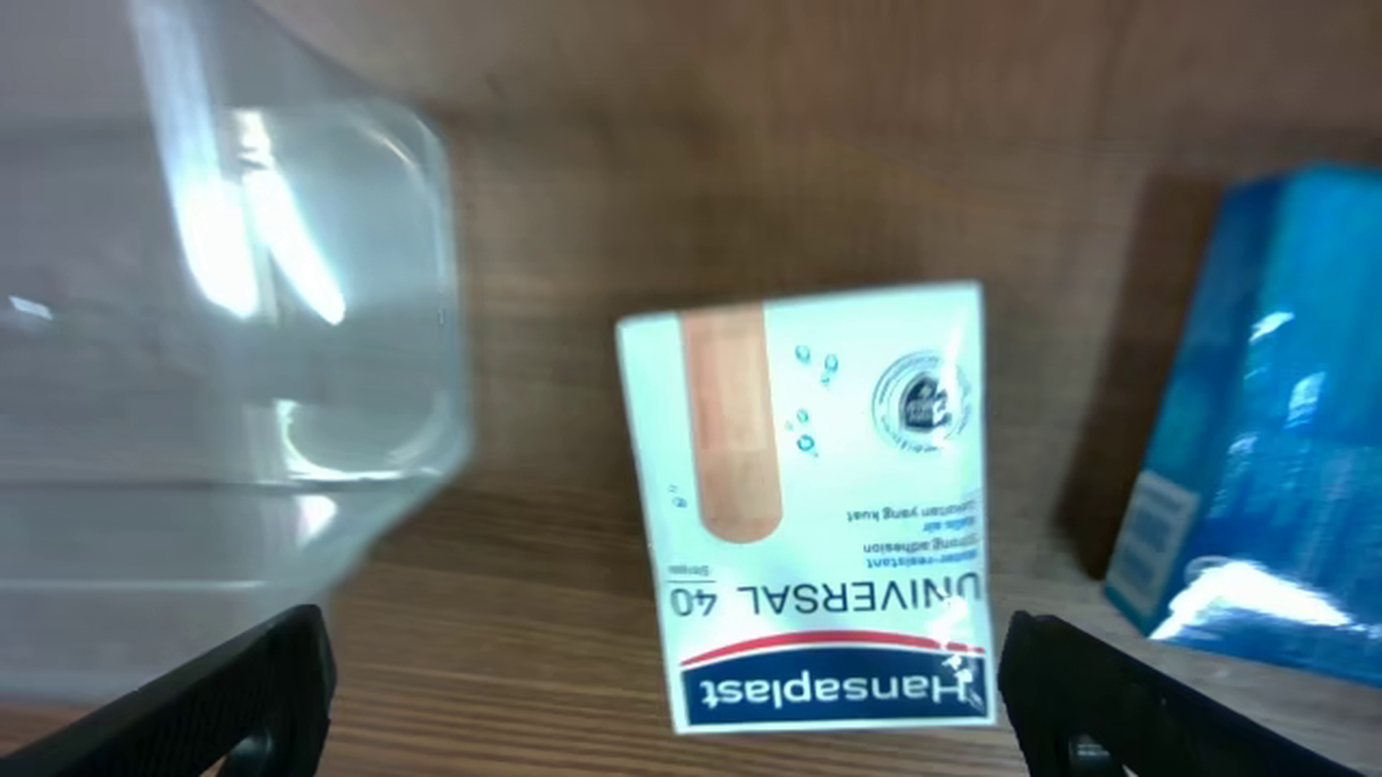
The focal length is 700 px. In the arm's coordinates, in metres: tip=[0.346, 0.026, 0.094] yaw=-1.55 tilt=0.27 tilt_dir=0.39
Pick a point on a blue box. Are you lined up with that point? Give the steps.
Blue box: pixel (1244, 570)
Spot straight below the gripper: (715, 484)
Gap right in the image ≈ 0.122 m
Gap up in the image ≈ -0.018 m
Image right, in the arm's axes = (cos(yaw), sin(yaw)) = (cos(-1.55), sin(-1.55)) = (0.021, -1.000)
Image up, in the arm's axes = (-sin(yaw), cos(yaw)) = (1.000, 0.021)
Move = gap right * image right + gap up * image up = 0.122 * (0.021, -1.000) + (-0.018) * (1.000, 0.021) = (-0.015, -0.122) m
Target = tip + move = (0.346, 0.026) + (-0.015, -0.122) = (0.331, -0.096) m
Length of the move = sqrt((-0.015)^2 + (-0.122)^2) = 0.123 m
Lined up (within 0.02 m)? 0.123 >= 0.02, so no
